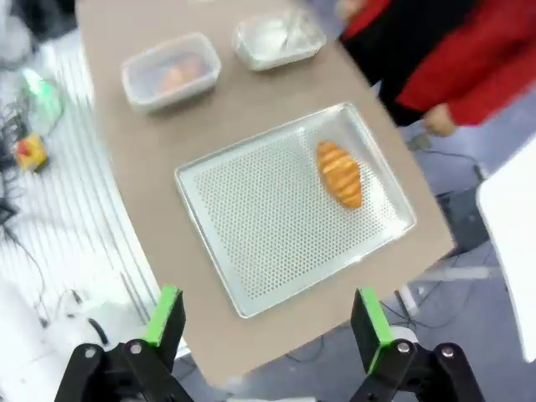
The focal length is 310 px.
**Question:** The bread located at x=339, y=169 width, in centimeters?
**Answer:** 7.4 cm

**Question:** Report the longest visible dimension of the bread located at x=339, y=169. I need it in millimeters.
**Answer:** 112 mm

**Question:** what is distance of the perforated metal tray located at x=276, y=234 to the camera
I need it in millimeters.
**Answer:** 560 mm

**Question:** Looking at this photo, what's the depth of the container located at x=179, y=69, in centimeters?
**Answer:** 56.4 cm

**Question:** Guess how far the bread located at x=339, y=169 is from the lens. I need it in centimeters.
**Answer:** 55.4 cm

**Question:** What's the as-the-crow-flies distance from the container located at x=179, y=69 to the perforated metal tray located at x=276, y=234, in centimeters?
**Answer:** 38.7 cm

